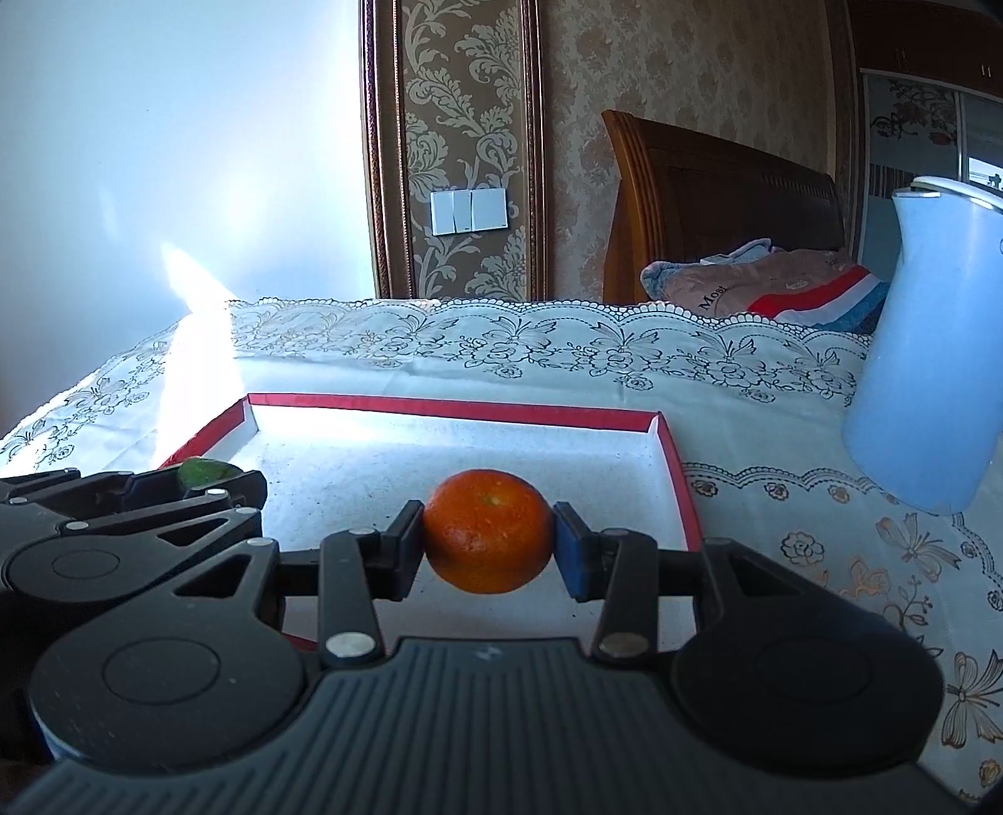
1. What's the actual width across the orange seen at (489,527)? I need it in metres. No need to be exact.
0.04 m
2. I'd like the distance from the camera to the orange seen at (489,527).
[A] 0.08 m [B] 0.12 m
[B]
